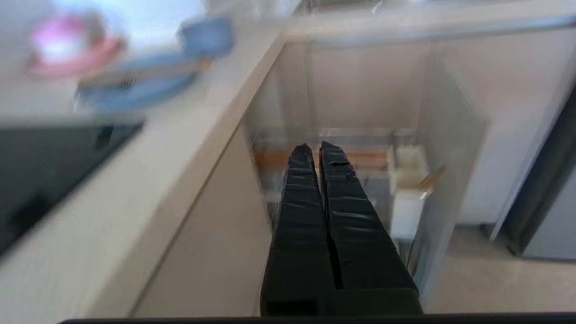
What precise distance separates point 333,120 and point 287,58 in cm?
22.8

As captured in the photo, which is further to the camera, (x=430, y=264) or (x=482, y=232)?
(x=482, y=232)

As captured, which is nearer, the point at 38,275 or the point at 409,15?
the point at 38,275

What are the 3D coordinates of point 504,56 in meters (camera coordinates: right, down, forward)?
(0.521, -0.269, 0.687)

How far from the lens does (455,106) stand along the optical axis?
0.518 metres

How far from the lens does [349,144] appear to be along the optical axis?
0.911m

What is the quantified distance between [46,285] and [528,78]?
3.168ft

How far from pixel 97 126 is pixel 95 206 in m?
0.163

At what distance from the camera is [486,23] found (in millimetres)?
643

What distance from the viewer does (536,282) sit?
93.5 cm

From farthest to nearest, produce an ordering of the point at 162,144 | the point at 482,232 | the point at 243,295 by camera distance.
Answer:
the point at 482,232 > the point at 243,295 > the point at 162,144

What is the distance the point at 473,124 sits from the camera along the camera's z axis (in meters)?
0.437

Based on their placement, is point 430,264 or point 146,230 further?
point 430,264

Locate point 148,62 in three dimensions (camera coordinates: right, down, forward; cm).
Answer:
(-25.6, -19.7, 53.9)

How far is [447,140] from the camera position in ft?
1.802

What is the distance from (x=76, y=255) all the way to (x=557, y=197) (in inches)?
43.12

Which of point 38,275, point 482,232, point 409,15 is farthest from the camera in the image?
point 482,232

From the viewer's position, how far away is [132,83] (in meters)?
0.461

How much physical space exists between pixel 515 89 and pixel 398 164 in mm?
378

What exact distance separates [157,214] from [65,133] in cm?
22.5

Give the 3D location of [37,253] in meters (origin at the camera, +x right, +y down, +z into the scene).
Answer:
(-0.195, 0.066, 0.228)

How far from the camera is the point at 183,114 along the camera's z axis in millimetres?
377

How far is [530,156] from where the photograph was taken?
0.833 m
